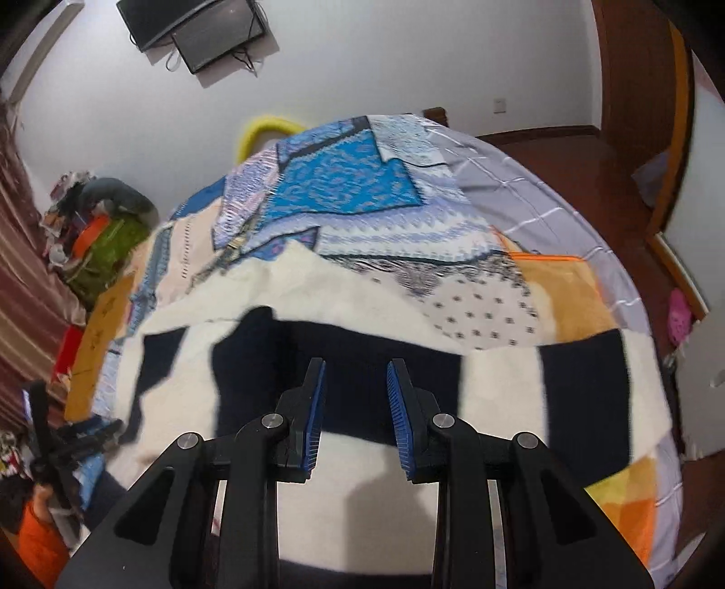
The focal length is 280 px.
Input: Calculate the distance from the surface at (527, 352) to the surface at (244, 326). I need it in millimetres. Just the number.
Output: 252
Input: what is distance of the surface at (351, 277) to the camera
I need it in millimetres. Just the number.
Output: 260
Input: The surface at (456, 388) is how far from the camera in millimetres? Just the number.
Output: 212
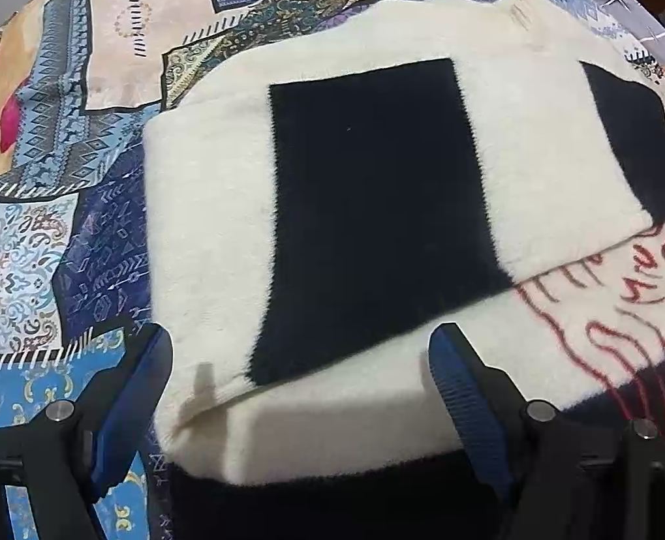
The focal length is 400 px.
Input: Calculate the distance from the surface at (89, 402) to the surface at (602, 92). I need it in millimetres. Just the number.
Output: 296
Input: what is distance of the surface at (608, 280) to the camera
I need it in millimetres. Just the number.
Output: 154
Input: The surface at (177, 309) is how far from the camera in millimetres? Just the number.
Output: 165
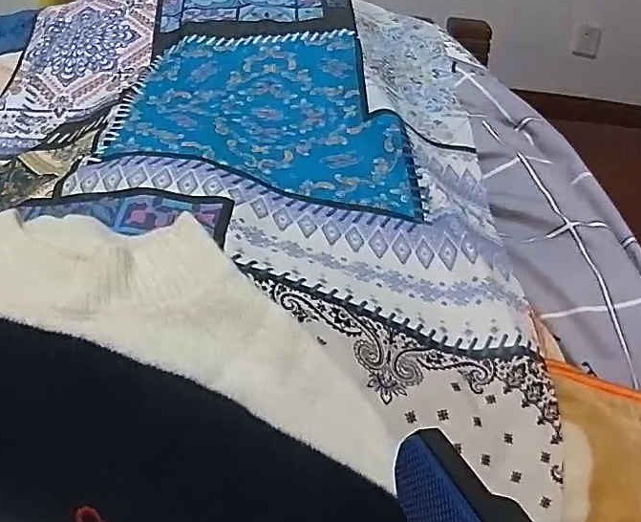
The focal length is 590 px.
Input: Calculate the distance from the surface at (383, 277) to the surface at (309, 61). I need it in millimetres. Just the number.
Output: 285
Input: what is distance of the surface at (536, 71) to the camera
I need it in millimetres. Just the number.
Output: 1598
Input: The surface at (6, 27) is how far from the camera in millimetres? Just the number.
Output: 669
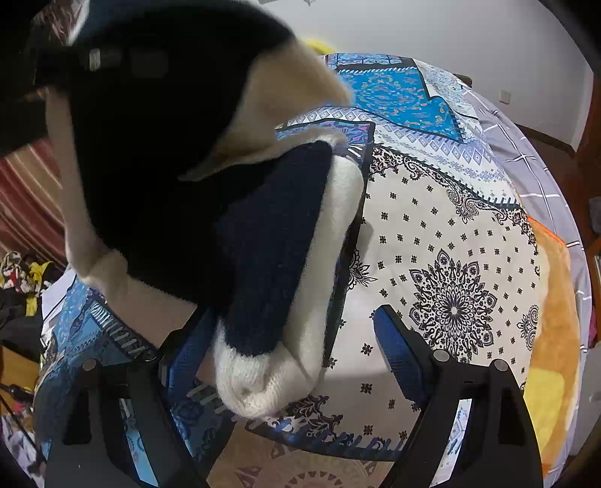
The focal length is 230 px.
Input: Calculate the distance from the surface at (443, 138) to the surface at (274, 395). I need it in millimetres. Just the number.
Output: 357
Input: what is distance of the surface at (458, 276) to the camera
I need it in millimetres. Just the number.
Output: 171
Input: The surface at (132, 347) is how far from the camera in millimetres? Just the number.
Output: 127
